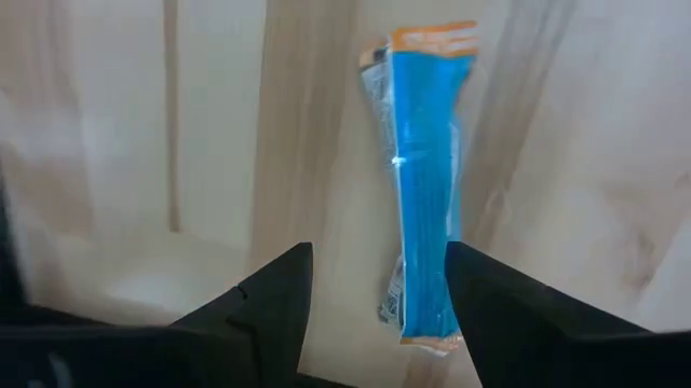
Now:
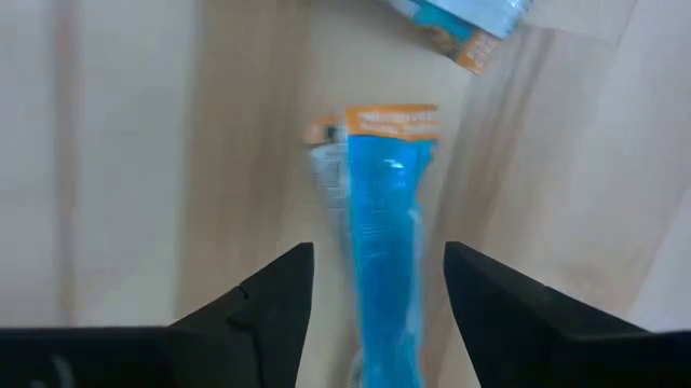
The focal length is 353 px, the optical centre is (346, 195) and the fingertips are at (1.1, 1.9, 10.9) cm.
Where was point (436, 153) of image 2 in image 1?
[475, 68]
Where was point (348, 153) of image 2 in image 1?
[392, 69]
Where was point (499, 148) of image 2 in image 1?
[537, 66]
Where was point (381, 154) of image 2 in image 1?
[423, 71]
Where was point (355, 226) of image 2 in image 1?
[398, 140]
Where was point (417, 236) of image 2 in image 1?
[455, 143]
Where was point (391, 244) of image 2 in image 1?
[431, 153]
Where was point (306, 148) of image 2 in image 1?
[357, 72]
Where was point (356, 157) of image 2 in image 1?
[399, 70]
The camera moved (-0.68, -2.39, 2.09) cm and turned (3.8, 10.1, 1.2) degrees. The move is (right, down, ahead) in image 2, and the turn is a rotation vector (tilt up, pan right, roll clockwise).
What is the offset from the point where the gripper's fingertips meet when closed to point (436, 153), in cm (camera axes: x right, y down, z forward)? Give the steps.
Same point in image 1: (475, 68)
Lens distortion: small
Corrected for the turn = (475, 68) rotated by (-3.8, -10.1, -1.2) degrees = (404, 97)
Shift in y = 97 - 153 = -56 px
Pixels from centre = 97 - 195 = -98 px
Depth = (focal length * move down - pixels from centre * move ahead) / shift = (353 * (-2.39) - (-98) * 2.09) / (-56) = (-843.67 - (-204.82)) / (-56) = -638.85 / (-56) = 11.4 cm
Right of the camera = (x - centre x) * depth / focal length = (436 - 346) * 11.4 / 353 = 2.9 cm
Down from the camera = (y - centre y) * depth / focal length = (153 - 195) * 11.4 / 353 = -1.4 cm
From the fingertips = (right, down, depth) - fingertips = (2.9, -1.4, 11.4) - (1.1, 1.9, 10.9) = (1.8, -3.3, 0.5) cm
Would closing now pinch that exact spot? no
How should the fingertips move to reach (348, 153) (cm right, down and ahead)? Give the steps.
Same point in image 1: (392, 69)
Lens distortion: small
Corrected for the turn = (392, 69) rotated by (-3.8, -10.1, -1.2) degrees = (327, 95)
Shift in y = 95 - 153 = -58 px
Pixels from centre = 95 - 195 = -100 px
Depth = (focal length * move down - pixels from centre * move ahead) / shift = (353 * (-2.39) - (-100) * 2.09) / (-58) = (-843.67 - (-209)) / (-58) = -634.67 / (-58) = 10.9 cm
Right of the camera = (x - centre x) * depth / focal length = (348 - 346) * 10.9 / 353 = 0.1 cm
Down from the camera = (y - centre y) * depth / focal length = (153 - 195) * 10.9 / 353 = -1.3 cm
From the fingertips = (right, down, depth) - fingertips = (0.1, -1.3, 10.9) - (1.1, 1.9, 10.9) = (-1.0, -3.2, 0.0) cm
Would closing now pinch that exact spot? no
